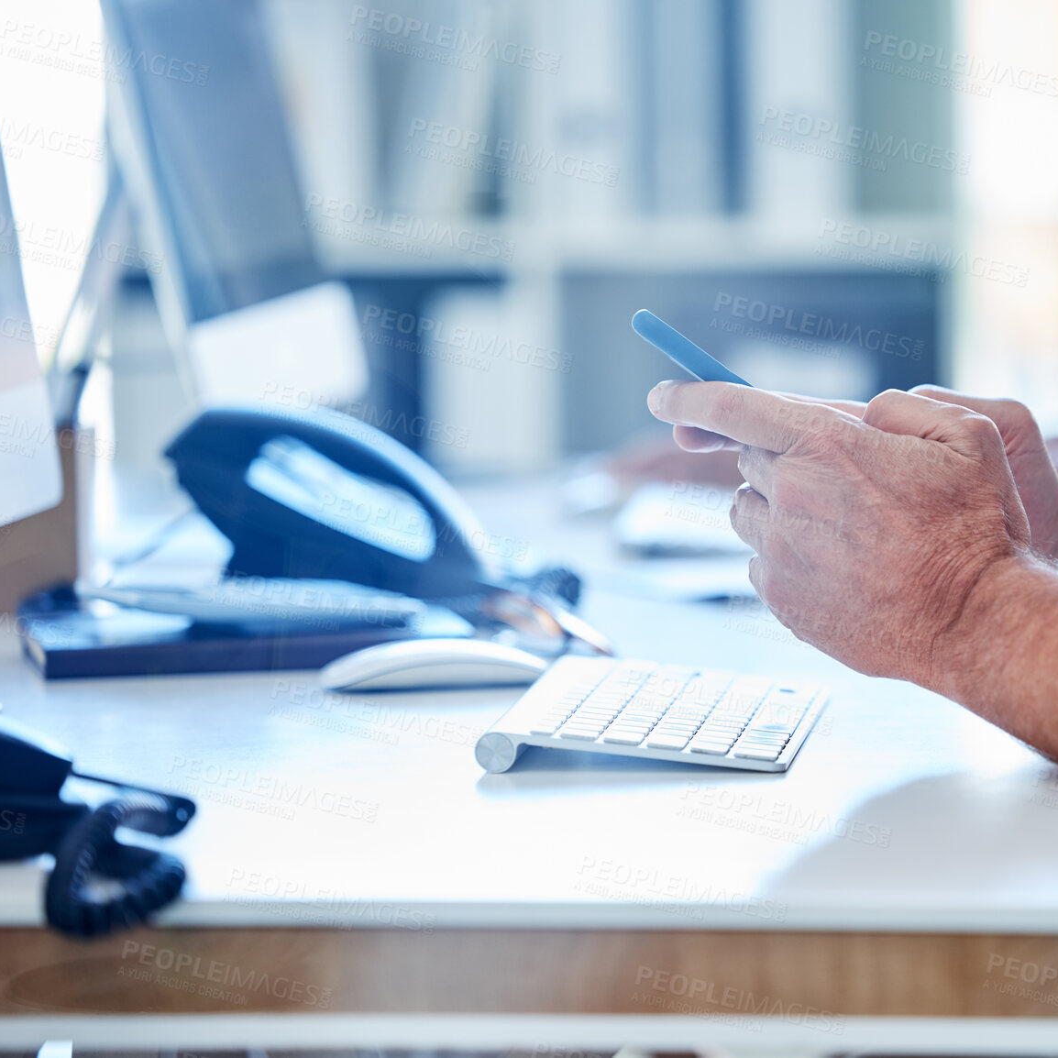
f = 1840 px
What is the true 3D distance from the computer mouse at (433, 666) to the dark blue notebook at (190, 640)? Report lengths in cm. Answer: Somewhere around 12.5 centimeters.
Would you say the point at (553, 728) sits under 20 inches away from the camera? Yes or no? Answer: no
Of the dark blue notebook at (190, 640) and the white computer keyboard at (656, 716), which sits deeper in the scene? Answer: the dark blue notebook
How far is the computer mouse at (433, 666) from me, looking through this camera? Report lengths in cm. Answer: It's 81.6 centimeters away.
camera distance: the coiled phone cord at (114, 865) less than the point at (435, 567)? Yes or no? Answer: yes
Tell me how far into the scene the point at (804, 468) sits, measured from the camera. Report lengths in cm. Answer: Roughly 71.1 centimeters from the viewpoint.
